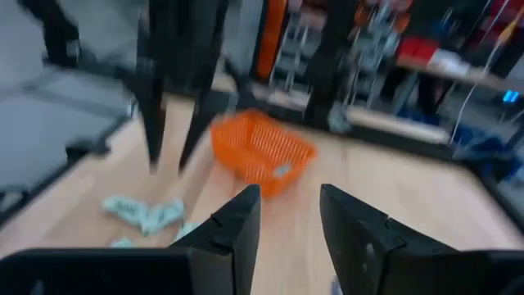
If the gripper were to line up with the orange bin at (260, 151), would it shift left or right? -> Left.
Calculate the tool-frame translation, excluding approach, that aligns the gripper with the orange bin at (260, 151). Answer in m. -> Left by 0.016 m and down by 0.120 m.
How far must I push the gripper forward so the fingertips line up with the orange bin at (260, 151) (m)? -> 0.363 m.
